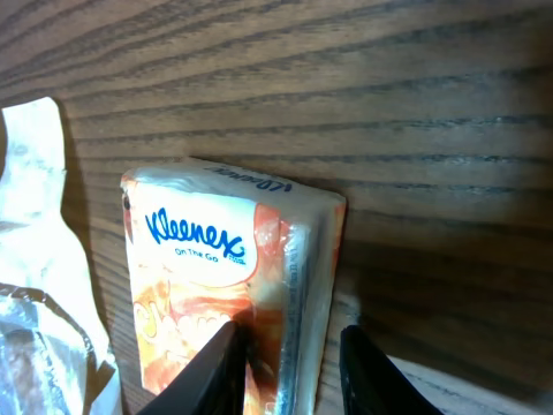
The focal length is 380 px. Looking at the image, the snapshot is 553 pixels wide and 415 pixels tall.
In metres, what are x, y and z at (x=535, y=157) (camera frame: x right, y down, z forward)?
(0.048, -0.009, 0.066)

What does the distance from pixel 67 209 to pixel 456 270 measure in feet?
0.507

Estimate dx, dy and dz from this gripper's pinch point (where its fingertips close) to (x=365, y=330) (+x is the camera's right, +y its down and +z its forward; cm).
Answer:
(1.9, -0.2, 0.2)

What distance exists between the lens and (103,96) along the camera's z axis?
13.1cm

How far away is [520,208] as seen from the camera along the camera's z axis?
0.070m

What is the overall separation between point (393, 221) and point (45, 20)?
140mm

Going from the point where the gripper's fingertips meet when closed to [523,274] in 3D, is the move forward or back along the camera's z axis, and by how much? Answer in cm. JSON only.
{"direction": "back", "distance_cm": 2.2}

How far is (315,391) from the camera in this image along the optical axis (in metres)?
0.108

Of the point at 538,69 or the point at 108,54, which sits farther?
the point at 108,54

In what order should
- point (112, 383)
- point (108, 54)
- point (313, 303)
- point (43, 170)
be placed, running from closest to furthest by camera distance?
point (313, 303) → point (108, 54) → point (43, 170) → point (112, 383)

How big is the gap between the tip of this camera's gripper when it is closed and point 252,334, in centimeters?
1.2

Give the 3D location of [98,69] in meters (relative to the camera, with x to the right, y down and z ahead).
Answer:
(-0.060, -0.046, 0.128)

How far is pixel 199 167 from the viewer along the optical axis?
10.4 centimetres

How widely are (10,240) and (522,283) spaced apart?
0.175 meters

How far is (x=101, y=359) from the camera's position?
179 millimetres

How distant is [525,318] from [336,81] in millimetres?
65

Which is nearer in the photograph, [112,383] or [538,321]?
[538,321]

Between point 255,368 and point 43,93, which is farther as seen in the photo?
point 43,93

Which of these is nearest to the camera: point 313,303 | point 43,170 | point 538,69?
point 538,69

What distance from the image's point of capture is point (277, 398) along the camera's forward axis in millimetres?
91

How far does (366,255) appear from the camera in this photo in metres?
0.091

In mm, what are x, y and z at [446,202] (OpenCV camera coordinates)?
(36, -1, 77)

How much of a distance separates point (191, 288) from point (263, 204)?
34mm

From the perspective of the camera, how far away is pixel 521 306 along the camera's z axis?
74 mm

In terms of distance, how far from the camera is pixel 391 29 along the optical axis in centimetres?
7.4

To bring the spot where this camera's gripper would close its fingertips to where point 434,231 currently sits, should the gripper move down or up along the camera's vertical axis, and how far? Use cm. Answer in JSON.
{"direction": "up", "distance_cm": 2.9}

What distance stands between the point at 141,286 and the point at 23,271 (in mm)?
80
